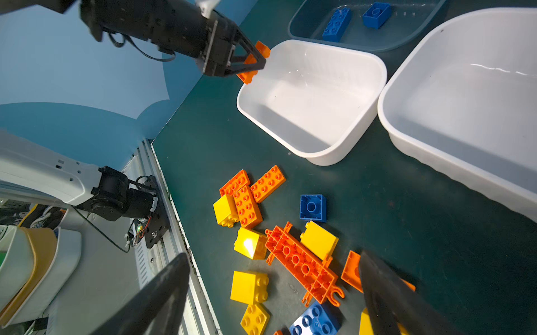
Which way would a fan aimed from the small blue brick at (340, 20) at the small yellow square plastic brick at (249, 287) push the air, left or right as seen by the camera?
=> Left
After turning the picture upside down, would the small blue brick at (340, 20) end up nearer the bottom edge than the small yellow square plastic brick at (249, 287)?
=> Yes
If a finger tracing straight across the picture must touch the small yellow square plastic brick at (249, 287) before the small blue brick at (340, 20), does it start from the left or right?
=> Left
Someone ordered these by distance from the lens, farthest first: the small yellow square plastic brick at (249, 287), then the small blue brick at (340, 20). Is that correct or wrong?
=> Wrong
